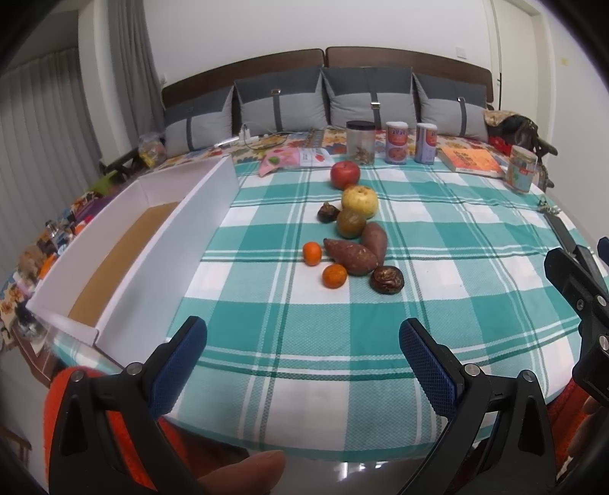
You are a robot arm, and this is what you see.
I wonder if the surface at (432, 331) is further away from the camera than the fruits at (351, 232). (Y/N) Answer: N
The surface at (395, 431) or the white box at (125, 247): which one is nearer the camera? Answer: The surface at (395, 431)
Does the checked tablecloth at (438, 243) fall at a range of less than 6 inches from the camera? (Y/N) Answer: N
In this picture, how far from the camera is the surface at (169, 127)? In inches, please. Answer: 51.4 inches
